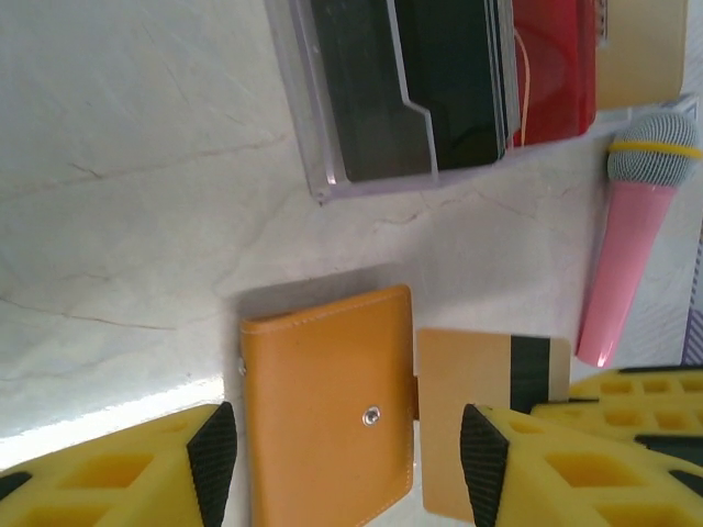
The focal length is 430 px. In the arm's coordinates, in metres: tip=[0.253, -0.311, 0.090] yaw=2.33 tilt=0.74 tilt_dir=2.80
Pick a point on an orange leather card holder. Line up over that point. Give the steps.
Orange leather card holder: pixel (331, 381)
Where the gripper would land: (214, 345)
Error right in the picture ≈ 0.039 m
Error up in the picture ≈ -0.019 m
Picture right, in the arm's axes = (cos(yaw), sin(yaw)) = (cos(2.33), sin(2.33)) = (-0.688, 0.725)
Picture up, in the arm's axes = (-sin(yaw), cos(yaw)) = (-0.725, -0.688)
Move = error right × picture right + error up × picture up = 0.039 × (-0.688, 0.725) + (-0.019) × (-0.725, -0.688) = (-0.013, 0.041) m
Target = tip + move = (0.253, -0.311) + (-0.013, 0.041) = (0.240, -0.270) m
Distance to move = √((-0.013)² + 0.041²) = 0.043 m
Lined up to begin with (within 0.02 m)? 0.043 ≥ 0.02, so no
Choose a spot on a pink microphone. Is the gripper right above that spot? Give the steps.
Pink microphone: pixel (653, 158)
Where the gripper would land: (214, 345)
Error right in the picture ≈ 0.268 m
Error up in the picture ≈ 0.074 m
Picture right, in the arm's axes = (cos(yaw), sin(yaw)) = (cos(2.33), sin(2.33)) = (-0.688, 0.725)
Picture up, in the arm's axes = (-sin(yaw), cos(yaw)) = (-0.725, -0.688)
Move = error right × picture right + error up × picture up = 0.268 × (-0.688, 0.725) + 0.074 × (-0.725, -0.688) = (-0.238, 0.143) m
Target = tip + move = (0.253, -0.311) + (-0.238, 0.143) = (0.015, -0.168) m
Distance to move = √((-0.238)² + 0.143²) = 0.278 m
Lined up (within 0.02 m)? 0.278 ≥ 0.02, so no
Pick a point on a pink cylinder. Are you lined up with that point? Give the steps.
Pink cylinder: pixel (638, 203)
Where the gripper would land: (214, 345)
Error right in the picture ≈ 0.275 m
Error up in the picture ≈ 0.045 m
Picture right, in the arm's axes = (cos(yaw), sin(yaw)) = (cos(2.33), sin(2.33)) = (-0.688, 0.725)
Picture up, in the arm's axes = (-sin(yaw), cos(yaw)) = (-0.725, -0.688)
Move = error right × picture right + error up × picture up = 0.275 × (-0.688, 0.725) + 0.045 × (-0.725, -0.688) = (-0.222, 0.168) m
Target = tip + move = (0.253, -0.311) + (-0.222, 0.168) = (0.031, -0.143) m
Distance to move = √((-0.222)² + 0.168²) = 0.278 m
Lined up (within 0.02 m)? 0.278 ≥ 0.02, so no
